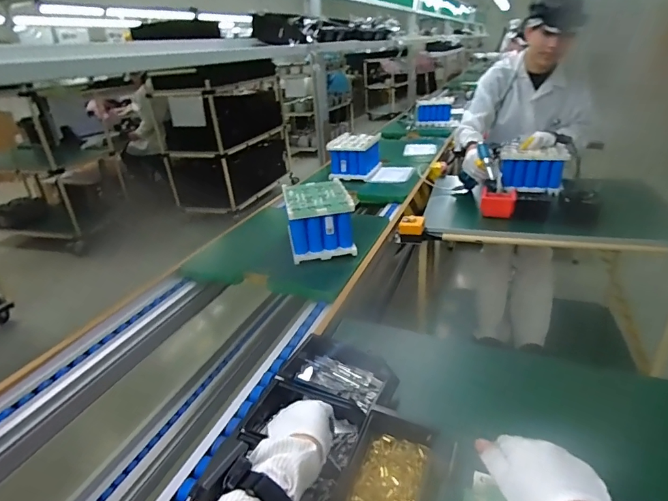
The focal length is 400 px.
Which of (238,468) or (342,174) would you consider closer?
(238,468)

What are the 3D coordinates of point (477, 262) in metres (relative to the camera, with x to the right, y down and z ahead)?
(0.619, 0.052, 1.738)

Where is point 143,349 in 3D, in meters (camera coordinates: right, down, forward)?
(-0.464, 0.242, 0.976)

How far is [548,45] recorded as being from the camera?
153.0 cm

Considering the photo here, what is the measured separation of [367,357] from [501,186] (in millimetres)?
1094

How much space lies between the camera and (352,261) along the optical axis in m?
1.094

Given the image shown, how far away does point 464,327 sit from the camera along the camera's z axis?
167.2cm

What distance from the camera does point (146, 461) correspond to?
3.390 feet

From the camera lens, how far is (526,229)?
52.66 inches

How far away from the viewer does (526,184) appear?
5.006 feet

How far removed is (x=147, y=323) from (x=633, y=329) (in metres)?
2.053

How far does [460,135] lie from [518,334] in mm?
818

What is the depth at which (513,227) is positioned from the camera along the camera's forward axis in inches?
53.23

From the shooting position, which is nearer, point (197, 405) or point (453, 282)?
point (197, 405)

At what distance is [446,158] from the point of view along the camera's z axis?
221.7 cm

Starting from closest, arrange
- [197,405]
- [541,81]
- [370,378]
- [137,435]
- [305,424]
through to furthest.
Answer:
[305,424] < [370,378] < [137,435] < [197,405] < [541,81]

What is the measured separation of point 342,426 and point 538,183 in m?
1.268

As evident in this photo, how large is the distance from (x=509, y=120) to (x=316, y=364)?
1.424m

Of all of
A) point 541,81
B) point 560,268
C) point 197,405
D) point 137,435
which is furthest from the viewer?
point 560,268

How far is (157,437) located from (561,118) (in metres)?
1.864

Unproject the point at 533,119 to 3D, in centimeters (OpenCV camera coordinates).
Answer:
(82.5, -53.9, 165.7)

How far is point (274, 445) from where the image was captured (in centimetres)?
47.3

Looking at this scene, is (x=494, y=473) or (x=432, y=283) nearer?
(x=494, y=473)
